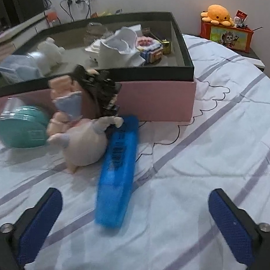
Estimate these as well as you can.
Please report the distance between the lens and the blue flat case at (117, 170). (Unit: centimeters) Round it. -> about 14 centimeters
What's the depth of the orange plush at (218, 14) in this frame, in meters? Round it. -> about 0.79 meters
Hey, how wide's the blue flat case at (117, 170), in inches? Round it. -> about 1 inch
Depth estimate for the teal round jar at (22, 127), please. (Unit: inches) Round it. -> about 6 inches
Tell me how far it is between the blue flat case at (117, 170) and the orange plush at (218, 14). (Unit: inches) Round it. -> about 44 inches
